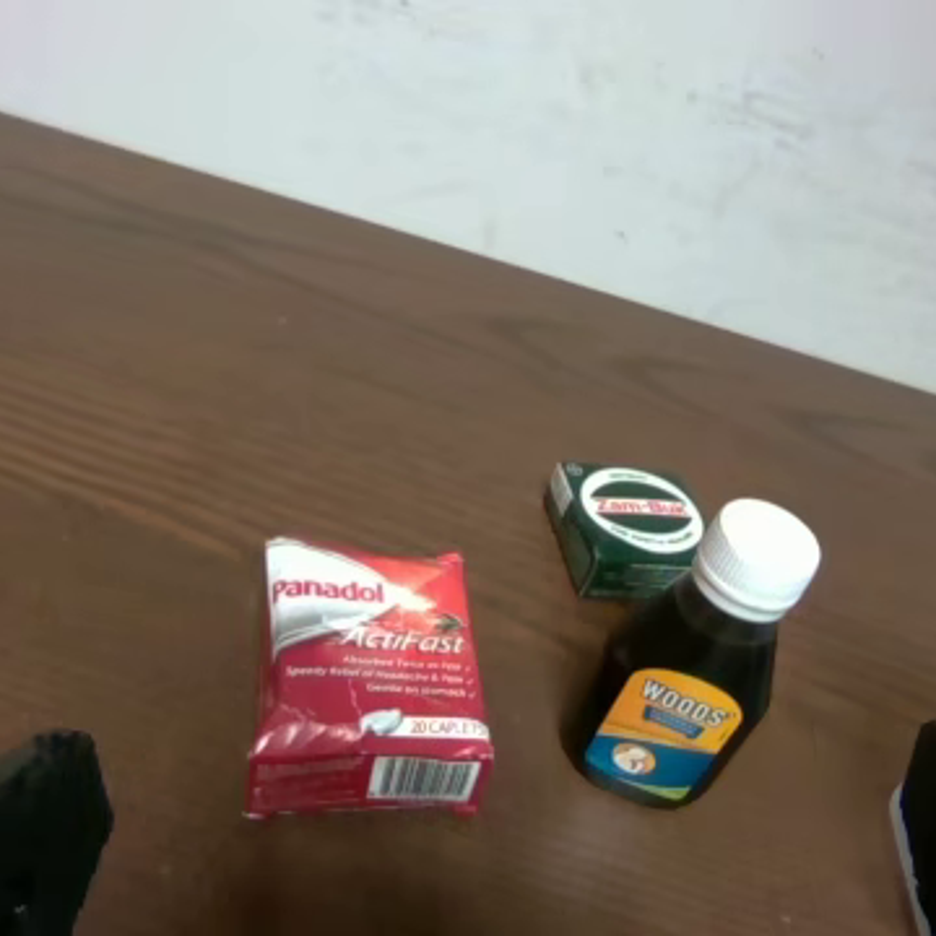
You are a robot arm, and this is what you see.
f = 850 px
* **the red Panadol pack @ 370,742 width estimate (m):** 0.07
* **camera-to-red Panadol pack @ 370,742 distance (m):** 0.24
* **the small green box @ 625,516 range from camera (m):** 0.36
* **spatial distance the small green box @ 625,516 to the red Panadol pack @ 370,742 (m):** 0.16
